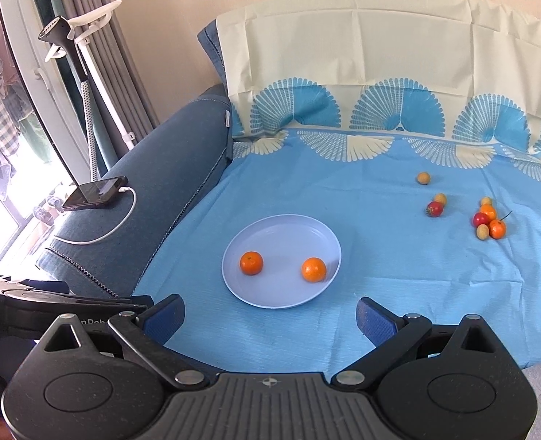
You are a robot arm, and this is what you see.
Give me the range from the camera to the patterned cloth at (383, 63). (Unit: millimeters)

579

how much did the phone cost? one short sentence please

i can't tell what the phone cost from a photo.

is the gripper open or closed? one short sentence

the gripper is open.

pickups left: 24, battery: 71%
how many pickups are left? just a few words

24 pickups left

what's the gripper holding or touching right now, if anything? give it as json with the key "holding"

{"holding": null}

